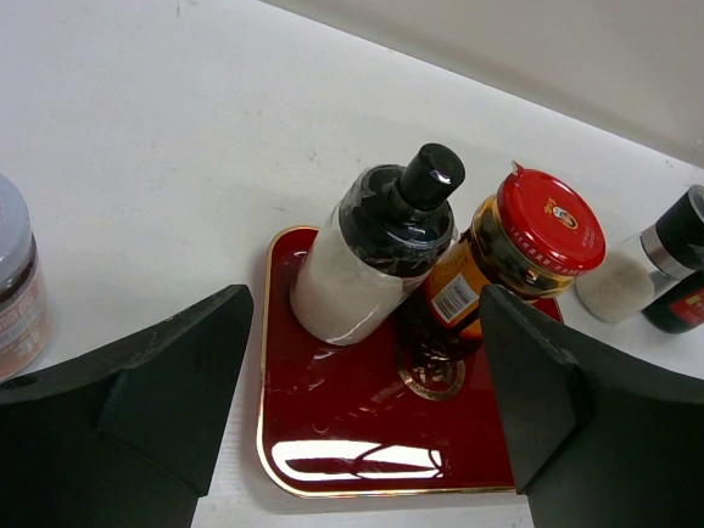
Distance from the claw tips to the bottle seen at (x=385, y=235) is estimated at 8.0 cm.
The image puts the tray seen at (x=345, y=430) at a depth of 27.8 cm.
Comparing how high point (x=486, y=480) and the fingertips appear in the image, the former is lower.
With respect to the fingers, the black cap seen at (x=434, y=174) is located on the right.
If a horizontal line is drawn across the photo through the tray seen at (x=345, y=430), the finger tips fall above it.
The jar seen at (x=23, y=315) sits 15.3 cm from the gripper's fingertips.
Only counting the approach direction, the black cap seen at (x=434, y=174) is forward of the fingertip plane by 7.5 cm.
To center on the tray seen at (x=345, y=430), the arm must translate left.
